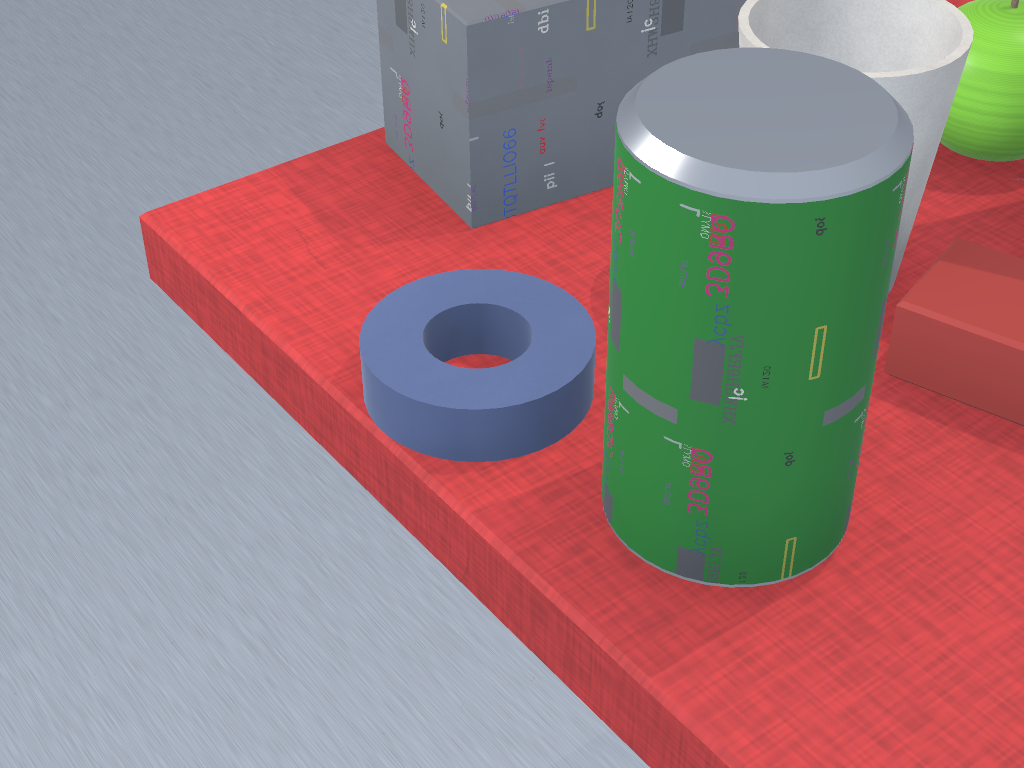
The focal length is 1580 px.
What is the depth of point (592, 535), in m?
0.419
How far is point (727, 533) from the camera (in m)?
0.387
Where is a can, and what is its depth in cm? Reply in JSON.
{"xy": [746, 308], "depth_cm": 34.5}
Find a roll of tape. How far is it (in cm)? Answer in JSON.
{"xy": [482, 398], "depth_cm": 43.5}
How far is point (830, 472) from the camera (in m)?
0.384
